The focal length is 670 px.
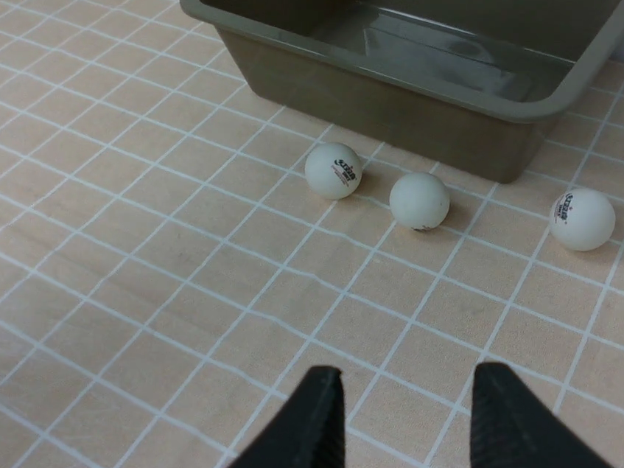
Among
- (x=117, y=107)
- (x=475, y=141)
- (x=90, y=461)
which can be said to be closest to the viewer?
(x=90, y=461)

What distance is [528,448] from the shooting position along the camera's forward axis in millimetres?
82

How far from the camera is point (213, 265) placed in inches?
17.86

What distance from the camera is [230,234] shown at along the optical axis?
47.1 centimetres

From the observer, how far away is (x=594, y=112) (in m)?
0.52

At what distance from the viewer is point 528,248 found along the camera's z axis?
431 millimetres

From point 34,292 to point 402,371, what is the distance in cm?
24.4

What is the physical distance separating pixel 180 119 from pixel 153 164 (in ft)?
0.18

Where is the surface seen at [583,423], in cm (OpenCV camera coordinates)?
(14.5, 10.2, 34.6)

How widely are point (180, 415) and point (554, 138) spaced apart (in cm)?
33.3

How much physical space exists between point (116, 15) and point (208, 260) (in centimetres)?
34.7

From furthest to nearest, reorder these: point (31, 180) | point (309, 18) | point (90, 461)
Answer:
1. point (309, 18)
2. point (31, 180)
3. point (90, 461)

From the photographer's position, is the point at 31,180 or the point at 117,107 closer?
the point at 31,180

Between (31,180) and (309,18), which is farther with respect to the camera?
(309,18)

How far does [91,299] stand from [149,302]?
0.04 m

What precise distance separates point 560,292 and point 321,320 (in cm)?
15.0

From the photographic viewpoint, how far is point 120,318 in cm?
43.4

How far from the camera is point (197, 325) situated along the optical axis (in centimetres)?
42.2

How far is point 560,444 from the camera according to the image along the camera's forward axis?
8.3 centimetres

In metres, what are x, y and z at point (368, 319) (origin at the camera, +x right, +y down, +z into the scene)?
(0.035, 0.053, 0.408)

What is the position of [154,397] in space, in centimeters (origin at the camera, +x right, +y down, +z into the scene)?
(-8.9, 9.3, 39.2)

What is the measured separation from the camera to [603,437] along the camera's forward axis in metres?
0.34
